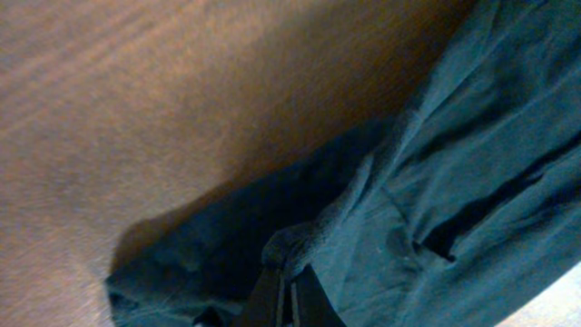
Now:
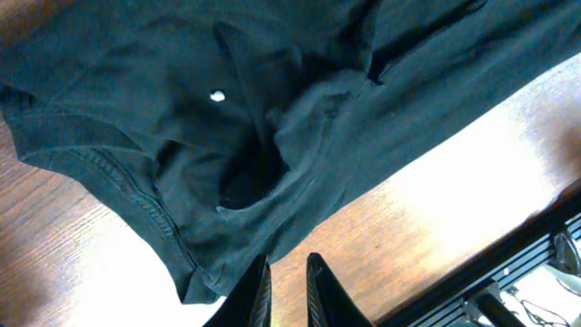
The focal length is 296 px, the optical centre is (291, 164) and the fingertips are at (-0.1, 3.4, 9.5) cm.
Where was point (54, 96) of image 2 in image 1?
[160, 304]
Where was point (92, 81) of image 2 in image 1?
[193, 287]
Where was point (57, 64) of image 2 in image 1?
[163, 275]
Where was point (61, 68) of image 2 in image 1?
[167, 278]
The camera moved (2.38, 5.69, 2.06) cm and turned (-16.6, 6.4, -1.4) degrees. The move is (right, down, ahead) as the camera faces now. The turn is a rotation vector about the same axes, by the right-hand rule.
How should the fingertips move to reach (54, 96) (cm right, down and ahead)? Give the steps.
Same point in image 1: (160, 304)
Lens distortion: small
Without the rotation = (160, 304) rotated by (16.6, -6.4, 1.4) degrees = (130, 211)
Parallax in y = 211 − 96 = 115 px
Pixels from centre = 211 − 164 = 47 px
Depth = (focal length × move down − pixels from centre × move ahead) / parallax = (296 × 5.69 − 47 × 2.06) / 115 = (1684.24 − 96.82) / 115 = 1587.42 / 115 = 13.8 cm
Right of the camera = (x − centre x) × depth / focal length = (54 − 291) × 13.8 / 296 = -11.0 cm
Down from the camera = (y − centre y) × depth / focal length = (96 − 164) × 13.8 / 296 = -3.2 cm
From the fingertips = (right, down, depth) − fingertips = (-11.0, -3.2, 13.8) − (-0.1, 3.4, 9.5) = (-10.9, -6.6, 4.3) cm
Between the fingers? no
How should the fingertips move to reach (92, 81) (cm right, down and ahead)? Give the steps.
Same point in image 1: (193, 287)
Lens distortion: small
Without the rotation = (193, 287) rotated by (16.6, -6.4, 1.4) degrees = (161, 195)
Parallax in y = 195 − 81 = 114 px
Pixels from centre = 195 − 164 = 31 px
Depth = (focal length × move down − pixels from centre × move ahead) / parallax = (296 × 5.69 − 31 × 2.06) / 114 = (1684.24 − 63.86) / 114 = 1620.38 / 114 = 14.2 cm
Right of the camera ≈ -9.7 cm
Down from the camera ≈ -4.0 cm
From the fingertips = (right, down, depth) − fingertips = (-9.7, -4.0, 14.2) − (-0.1, 3.4, 9.5) = (-9.6, -7.4, 4.7) cm
Between the fingers? no
